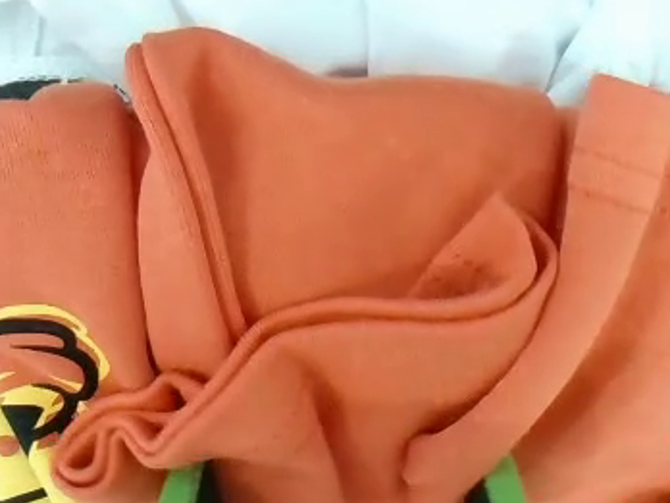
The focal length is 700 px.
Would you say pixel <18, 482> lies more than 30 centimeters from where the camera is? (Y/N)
N
